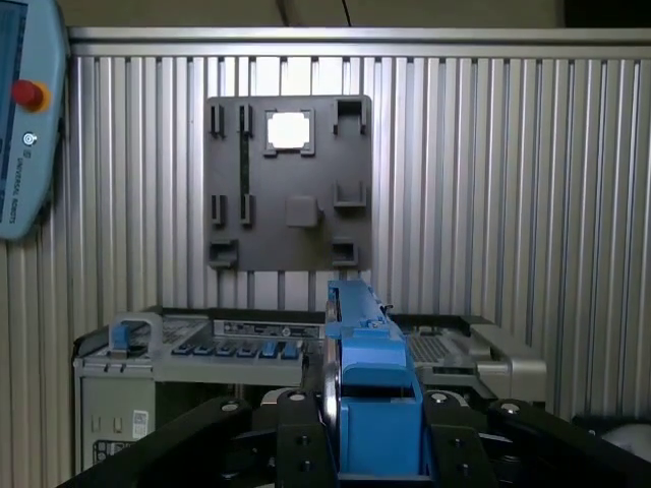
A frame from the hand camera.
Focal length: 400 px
the blue-edged disk at pixel [367, 351] camera distance: 11.9 centimeters
distance from camera to the spot at [391, 253]: 50.5 centimeters
the spot at [123, 102] camera depth: 50.7 centimeters
viewer distance to the grey stand at pixel [285, 239]: 50.2 centimeters
the spot at [184, 173] ↔ the grey stand at pixel [285, 239] distance: 15.3 centimeters
the spot at [332, 112]–the blue-edged disk at pixel [367, 351] distance: 41.6 centimeters
